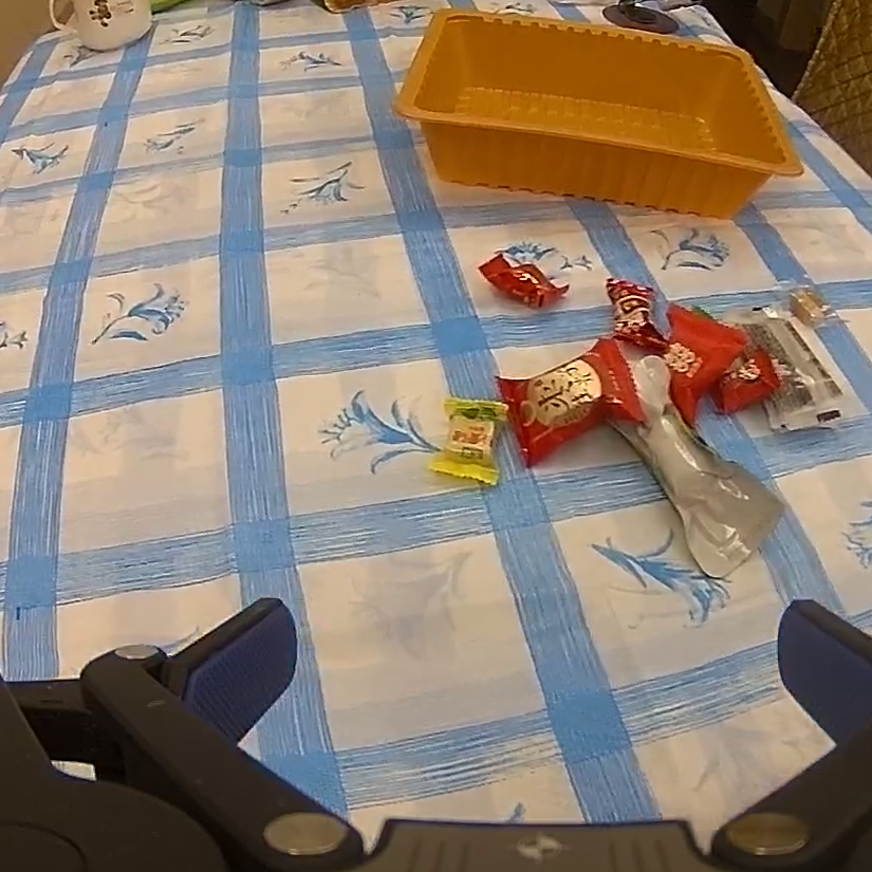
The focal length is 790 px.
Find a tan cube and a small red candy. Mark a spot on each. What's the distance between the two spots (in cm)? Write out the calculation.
Tan cube: pixel (810, 307), depth ≈ 48.4 cm
Small red candy: pixel (520, 278), depth ≈ 45.2 cm
Difference in the image plane ≈ 18.6 cm
Depth difference = 48.4 − 45.2 = 3.2 cm
Total distance = √(difference in the image plane² + depth difference²) = √(18.6² + 3.2²) = 18.9 cm
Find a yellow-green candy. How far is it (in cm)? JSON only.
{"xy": [469, 436], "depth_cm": 38.1}
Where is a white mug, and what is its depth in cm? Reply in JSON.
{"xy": [106, 0], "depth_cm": 61.7}
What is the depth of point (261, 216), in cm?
49.5
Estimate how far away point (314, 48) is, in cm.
67.9
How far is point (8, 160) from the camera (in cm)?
52.4
